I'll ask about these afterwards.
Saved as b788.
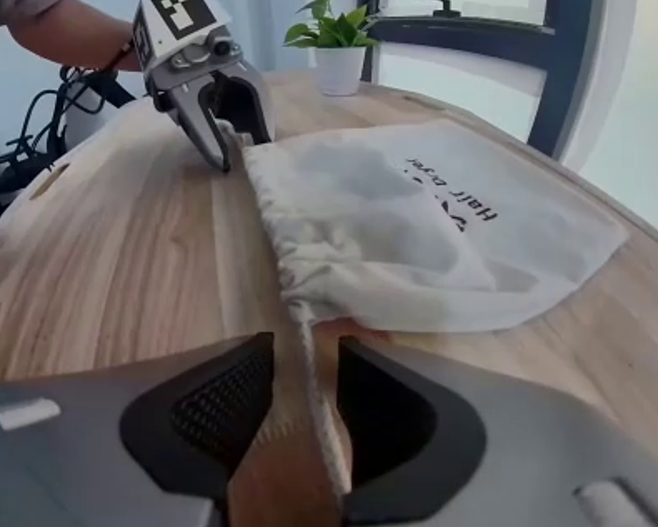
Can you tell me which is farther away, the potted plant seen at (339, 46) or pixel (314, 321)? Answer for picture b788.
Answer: The potted plant seen at (339, 46).
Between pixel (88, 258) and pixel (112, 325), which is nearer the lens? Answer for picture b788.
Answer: Pixel (112, 325).
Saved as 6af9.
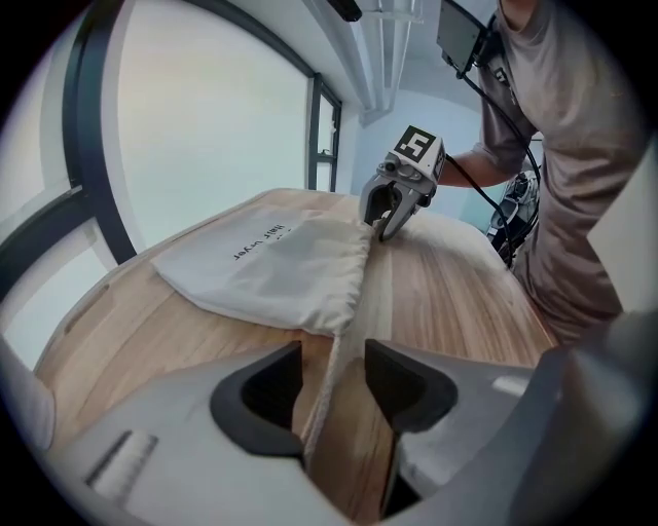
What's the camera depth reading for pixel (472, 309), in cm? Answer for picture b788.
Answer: 12.7 centimeters.
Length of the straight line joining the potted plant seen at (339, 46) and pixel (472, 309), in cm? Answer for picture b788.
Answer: Looks like 49.2 centimeters.
